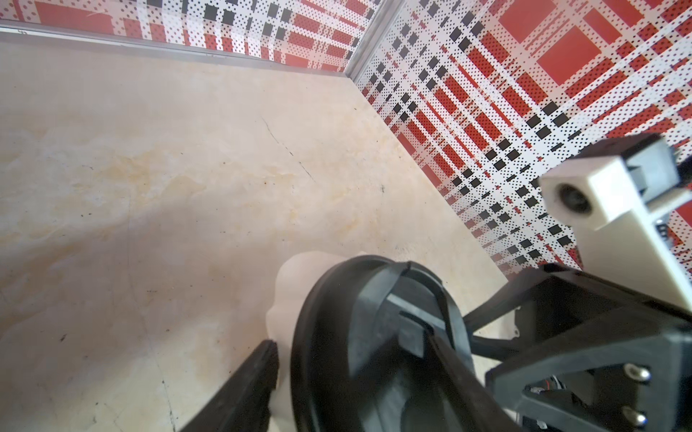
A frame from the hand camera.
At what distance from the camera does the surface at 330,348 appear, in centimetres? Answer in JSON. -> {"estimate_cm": 8.0}
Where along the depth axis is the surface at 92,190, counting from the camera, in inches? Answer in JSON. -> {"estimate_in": 8.7}
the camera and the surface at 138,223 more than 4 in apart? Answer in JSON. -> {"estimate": true}
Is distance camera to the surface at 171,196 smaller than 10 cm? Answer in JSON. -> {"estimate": false}
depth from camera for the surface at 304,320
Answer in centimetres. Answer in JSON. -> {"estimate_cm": 8.5}
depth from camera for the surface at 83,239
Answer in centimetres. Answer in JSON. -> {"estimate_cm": 20.0}
